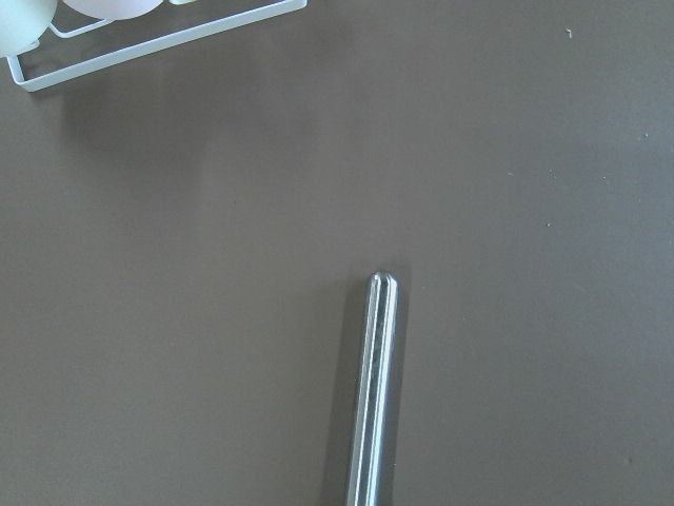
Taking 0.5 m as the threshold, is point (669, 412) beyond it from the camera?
No
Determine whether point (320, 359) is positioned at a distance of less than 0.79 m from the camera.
Yes
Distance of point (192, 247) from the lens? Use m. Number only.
0.371
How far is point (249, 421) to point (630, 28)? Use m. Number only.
0.429
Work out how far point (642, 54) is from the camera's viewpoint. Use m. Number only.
0.389
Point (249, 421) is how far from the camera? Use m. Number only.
0.366
